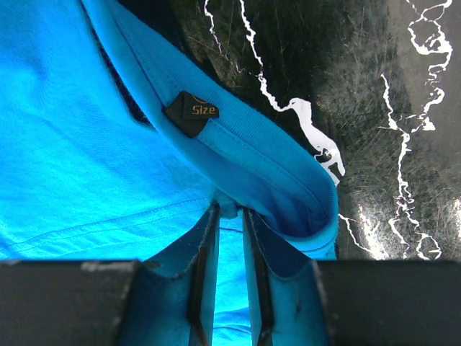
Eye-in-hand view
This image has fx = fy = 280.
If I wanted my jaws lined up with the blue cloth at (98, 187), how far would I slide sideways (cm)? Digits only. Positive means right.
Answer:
-7
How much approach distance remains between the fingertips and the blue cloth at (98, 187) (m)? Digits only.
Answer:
0.01
